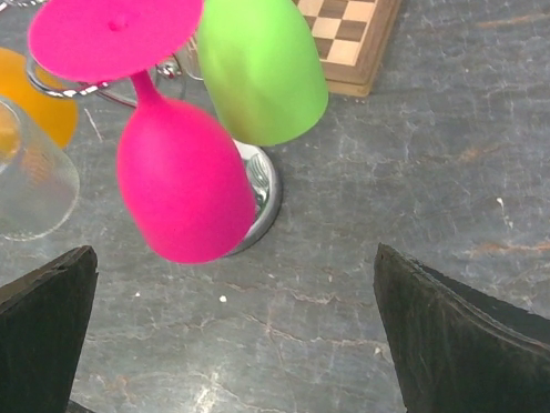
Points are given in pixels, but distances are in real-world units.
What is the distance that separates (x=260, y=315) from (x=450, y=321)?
393 mm

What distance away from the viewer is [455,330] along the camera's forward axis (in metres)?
0.10

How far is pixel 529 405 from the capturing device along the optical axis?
74mm

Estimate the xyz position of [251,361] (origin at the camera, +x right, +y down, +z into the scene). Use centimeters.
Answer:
(-2.4, 14.9, 46.4)

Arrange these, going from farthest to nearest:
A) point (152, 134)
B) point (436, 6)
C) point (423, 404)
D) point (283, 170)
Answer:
point (436, 6)
point (283, 170)
point (152, 134)
point (423, 404)

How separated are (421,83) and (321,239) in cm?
21.1

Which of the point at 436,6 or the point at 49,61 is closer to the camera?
the point at 49,61

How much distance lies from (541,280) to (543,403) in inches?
16.65

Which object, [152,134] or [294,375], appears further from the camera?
[294,375]

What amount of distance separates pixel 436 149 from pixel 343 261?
0.15 meters

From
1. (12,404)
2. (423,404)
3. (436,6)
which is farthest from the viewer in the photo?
(436,6)

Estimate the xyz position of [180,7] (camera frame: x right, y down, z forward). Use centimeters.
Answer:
(-4.0, -8.3, 19.6)

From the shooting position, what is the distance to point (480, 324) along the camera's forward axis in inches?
3.44

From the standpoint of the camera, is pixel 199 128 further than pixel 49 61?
Yes

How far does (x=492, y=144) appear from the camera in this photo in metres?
0.50

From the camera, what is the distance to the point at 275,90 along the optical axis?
0.30m

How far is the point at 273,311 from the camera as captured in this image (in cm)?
47.9

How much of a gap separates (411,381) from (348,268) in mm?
362

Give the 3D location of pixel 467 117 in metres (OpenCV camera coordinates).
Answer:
(0.201, -0.094, 0.517)

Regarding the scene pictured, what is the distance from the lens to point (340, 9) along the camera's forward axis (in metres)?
0.58

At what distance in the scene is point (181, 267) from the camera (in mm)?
517

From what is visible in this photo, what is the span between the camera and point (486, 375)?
8.6cm
